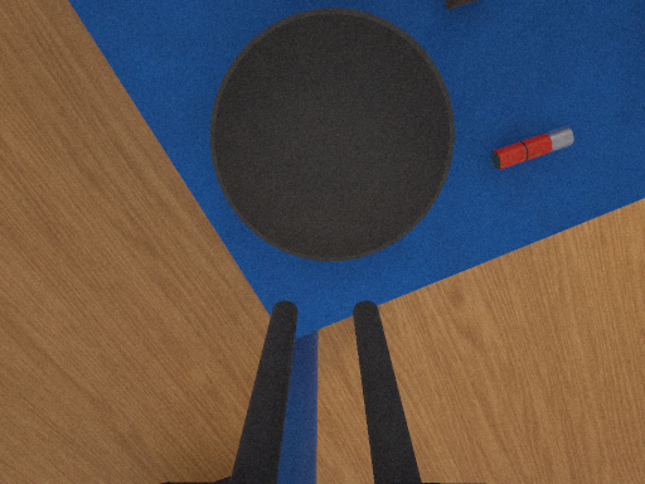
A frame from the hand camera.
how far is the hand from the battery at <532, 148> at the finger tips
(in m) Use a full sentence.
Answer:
The gap from the gripper tips to the battery at <532, 148> is around 0.197 m.
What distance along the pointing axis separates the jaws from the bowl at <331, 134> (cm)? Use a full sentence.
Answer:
The approach depth from the fingertips to the bowl at <331, 134> is about 13.6 cm.
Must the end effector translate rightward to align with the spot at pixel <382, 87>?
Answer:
yep
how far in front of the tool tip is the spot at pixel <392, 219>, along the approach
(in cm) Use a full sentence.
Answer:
The approach depth from the fingertips to the spot at pixel <392, 219> is about 11.5 cm.
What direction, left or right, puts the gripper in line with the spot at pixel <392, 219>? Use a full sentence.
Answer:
From the hand's current position, the spot at pixel <392, 219> is to the right.
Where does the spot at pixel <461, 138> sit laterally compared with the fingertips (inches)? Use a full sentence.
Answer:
Relative to the jaws, the side-to-side position of the spot at pixel <461, 138> is 3.9 in to the right.
